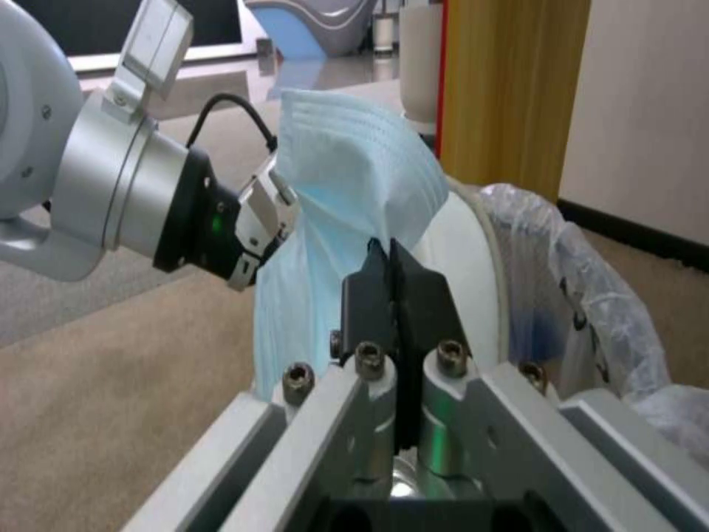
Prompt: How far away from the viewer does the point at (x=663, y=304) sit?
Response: roughly 728 mm

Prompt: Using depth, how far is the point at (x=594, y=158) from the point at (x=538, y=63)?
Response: roughly 511 mm

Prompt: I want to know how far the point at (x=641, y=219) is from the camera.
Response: roughly 928 mm

